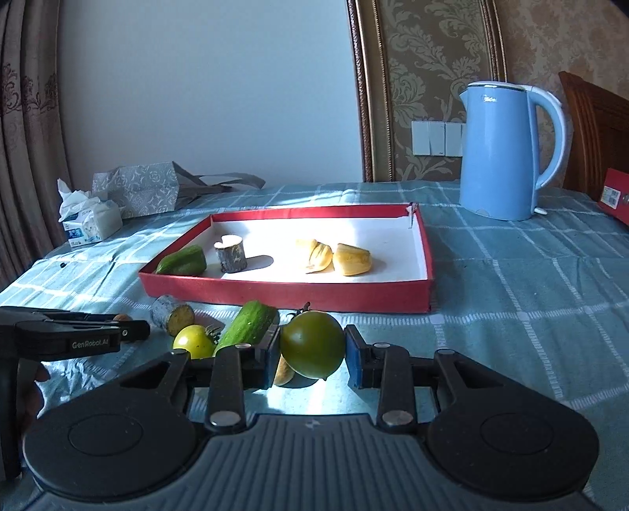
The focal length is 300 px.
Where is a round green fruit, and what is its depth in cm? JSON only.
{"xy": [313, 339], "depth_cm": 12.3}
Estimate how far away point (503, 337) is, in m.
0.200
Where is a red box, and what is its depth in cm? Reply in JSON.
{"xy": [398, 268], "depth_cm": 30.8}
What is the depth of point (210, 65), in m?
0.707
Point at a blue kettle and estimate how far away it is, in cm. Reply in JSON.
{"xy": [501, 178], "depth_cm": 39.3}
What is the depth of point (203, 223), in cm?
43.5
